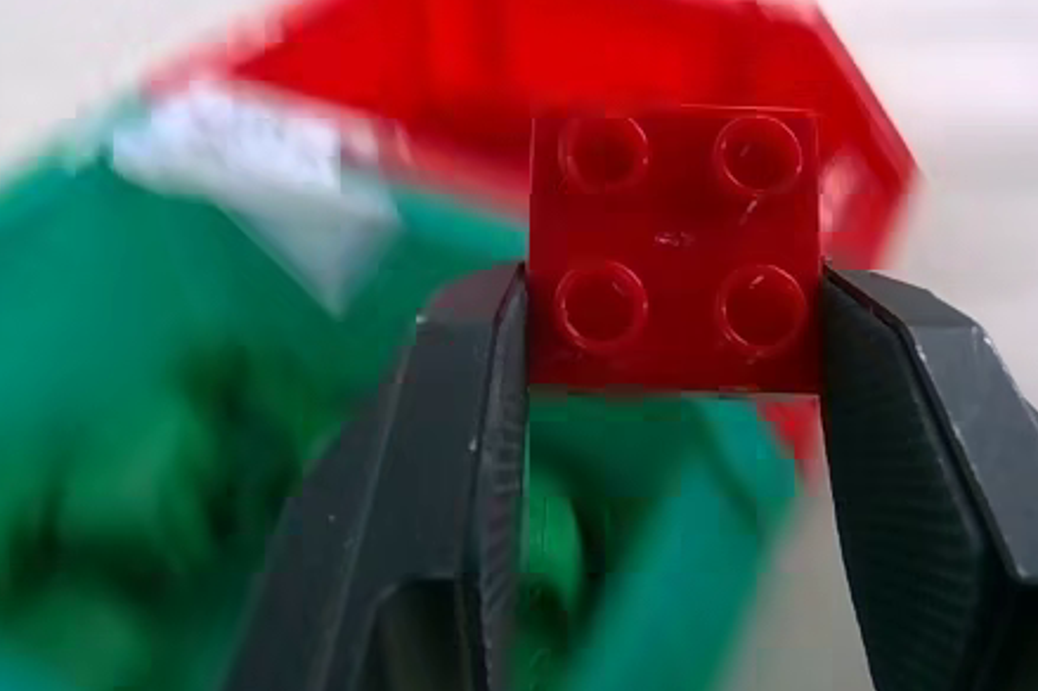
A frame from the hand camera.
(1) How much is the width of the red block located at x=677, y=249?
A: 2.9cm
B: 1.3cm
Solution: A
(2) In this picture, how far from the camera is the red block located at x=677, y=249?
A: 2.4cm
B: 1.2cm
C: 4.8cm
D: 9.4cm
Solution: D
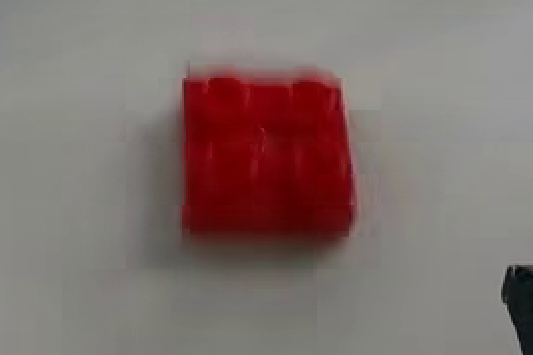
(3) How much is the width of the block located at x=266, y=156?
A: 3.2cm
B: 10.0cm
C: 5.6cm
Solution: A
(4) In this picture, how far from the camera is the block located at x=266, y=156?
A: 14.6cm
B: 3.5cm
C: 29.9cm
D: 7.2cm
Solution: A
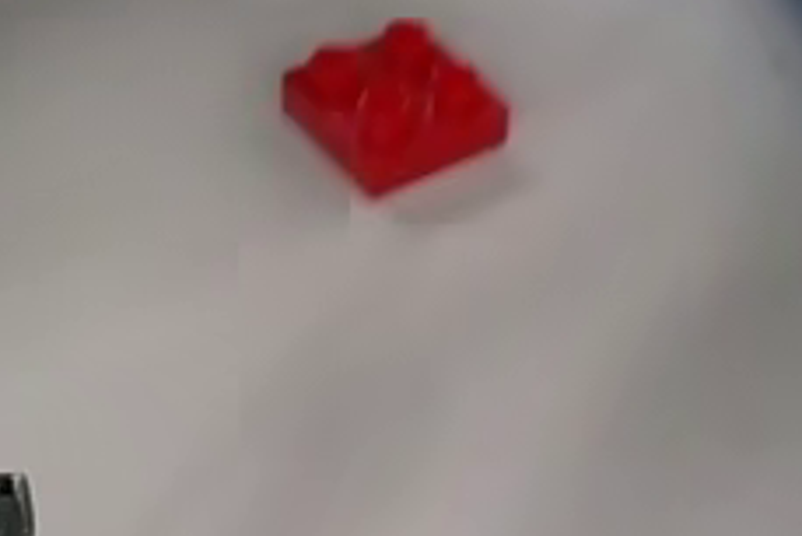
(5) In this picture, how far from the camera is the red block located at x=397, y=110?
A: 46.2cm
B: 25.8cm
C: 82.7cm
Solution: B
